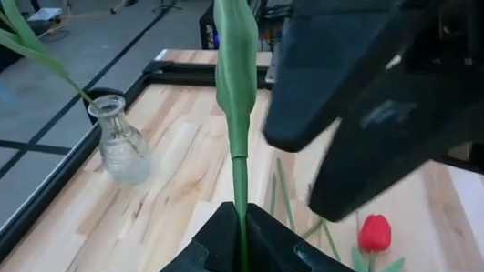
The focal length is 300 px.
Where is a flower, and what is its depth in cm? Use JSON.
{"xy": [375, 236], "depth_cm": 34.3}
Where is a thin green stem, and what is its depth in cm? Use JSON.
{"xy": [239, 160], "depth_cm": 10.6}
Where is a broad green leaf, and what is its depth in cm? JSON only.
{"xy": [395, 267], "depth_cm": 32.3}
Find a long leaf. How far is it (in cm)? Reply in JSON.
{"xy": [30, 40], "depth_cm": 29.1}
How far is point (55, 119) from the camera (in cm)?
221.5
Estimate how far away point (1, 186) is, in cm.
174.3
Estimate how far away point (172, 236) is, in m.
0.397
